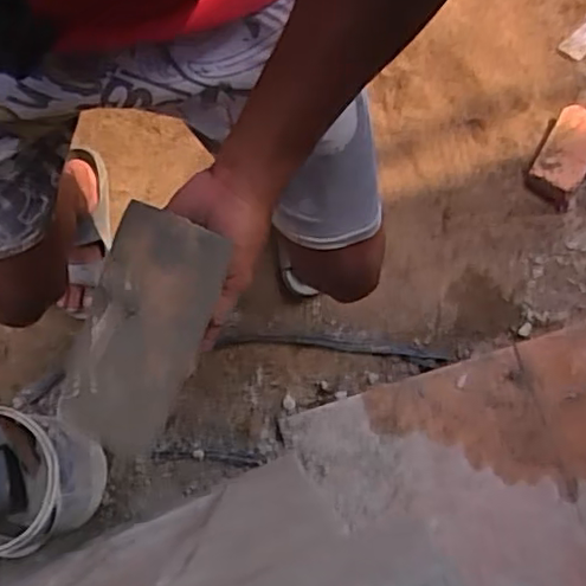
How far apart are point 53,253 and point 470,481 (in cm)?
65.4

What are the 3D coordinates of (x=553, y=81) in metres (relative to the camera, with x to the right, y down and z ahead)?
(0.439, -0.357, 1.233)

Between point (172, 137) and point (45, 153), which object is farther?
point (172, 137)

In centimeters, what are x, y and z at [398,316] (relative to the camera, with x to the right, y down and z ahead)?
(16.0, 3.7, 110.2)

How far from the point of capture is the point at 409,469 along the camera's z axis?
1.02 metres

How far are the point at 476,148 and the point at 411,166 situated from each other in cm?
11.9

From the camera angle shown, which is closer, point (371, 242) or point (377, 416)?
point (371, 242)

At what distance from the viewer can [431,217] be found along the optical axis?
3.754 ft

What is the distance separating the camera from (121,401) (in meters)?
0.48

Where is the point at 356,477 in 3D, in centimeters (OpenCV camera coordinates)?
(8.9, 25.8, 100.1)

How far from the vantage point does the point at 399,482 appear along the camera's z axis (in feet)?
3.31

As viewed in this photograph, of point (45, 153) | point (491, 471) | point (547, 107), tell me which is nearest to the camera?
point (45, 153)

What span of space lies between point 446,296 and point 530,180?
233mm

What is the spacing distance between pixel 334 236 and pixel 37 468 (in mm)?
566

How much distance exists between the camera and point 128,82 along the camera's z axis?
1.933 feet

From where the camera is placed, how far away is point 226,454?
1.04m

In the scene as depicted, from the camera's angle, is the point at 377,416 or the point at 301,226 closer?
the point at 301,226

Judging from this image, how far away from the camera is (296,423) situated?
1034 mm

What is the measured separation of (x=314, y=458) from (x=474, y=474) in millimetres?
229

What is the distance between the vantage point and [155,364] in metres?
0.47

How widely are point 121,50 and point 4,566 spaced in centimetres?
74.4

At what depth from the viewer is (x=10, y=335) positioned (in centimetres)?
107.8

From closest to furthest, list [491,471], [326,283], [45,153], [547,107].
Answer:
[45,153]
[326,283]
[491,471]
[547,107]
